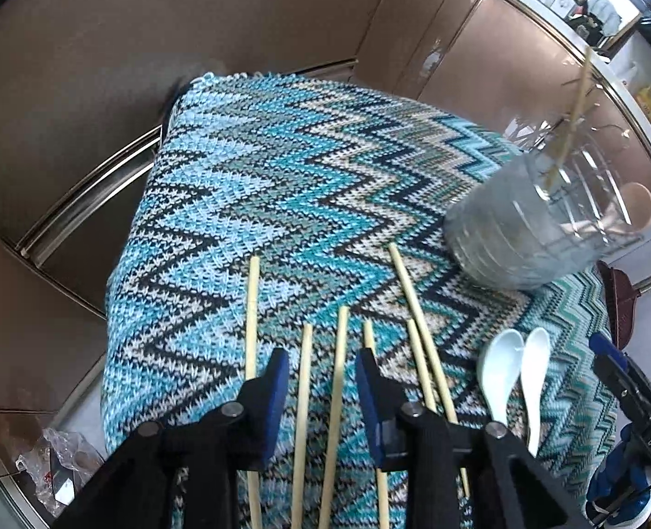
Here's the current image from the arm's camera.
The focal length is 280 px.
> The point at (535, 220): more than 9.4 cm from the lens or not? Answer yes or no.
Yes
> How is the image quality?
The image is well lit and mostly clear, with some glare on the shiny surfaces.
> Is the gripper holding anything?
No, its fingers are open and nothing is clearly gripped.
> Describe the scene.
A surface draped in a blue, teal, black and cream zigzag-patterned knit holds several thin, light-coloured sticks and two pale spoons. A clear ribbed container with a stick and a spoon inside stands at the upper right. Dark gripper fingers reach in from the bottom, and a shiny brownish floor surrounds the surface.
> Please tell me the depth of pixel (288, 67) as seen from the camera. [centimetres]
32.0
